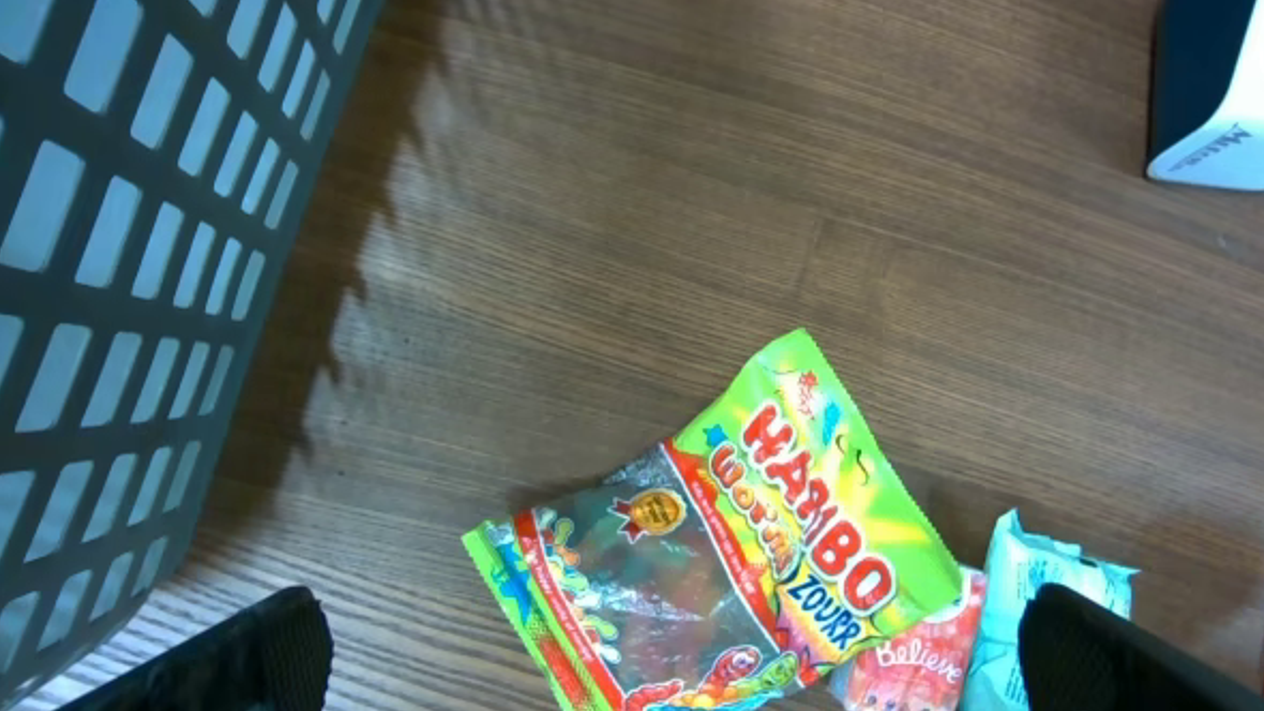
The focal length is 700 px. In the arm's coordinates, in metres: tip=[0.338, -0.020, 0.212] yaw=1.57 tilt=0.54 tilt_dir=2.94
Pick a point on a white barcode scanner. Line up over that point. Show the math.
White barcode scanner: pixel (1256, 123)
Going straight down, the gripper lands at: (618, 491)
Gap right in the picture ≈ 0.280 m
Gap up in the picture ≈ 0.166 m
Picture right, in the arm's axes = (cos(yaw), sin(yaw)) = (cos(1.57), sin(1.57)) = (0.001, 1.000)
Picture up, in the arm's axes = (-sin(yaw), cos(yaw)) = (-1.000, 0.001)
Move = gap right × picture right + gap up × picture up = 0.280 × (0.001, 1.000) + 0.166 × (-1.000, 0.001) = (-0.166, 0.280) m
New position = tip + move = (0.338, -0.020) + (-0.166, 0.280) = (0.172, 0.260) m
Distance to move = √((-0.166)² + 0.280²) = 0.326 m
Lined up to begin with (within 0.02 m)? 0.326 ≥ 0.02, so no
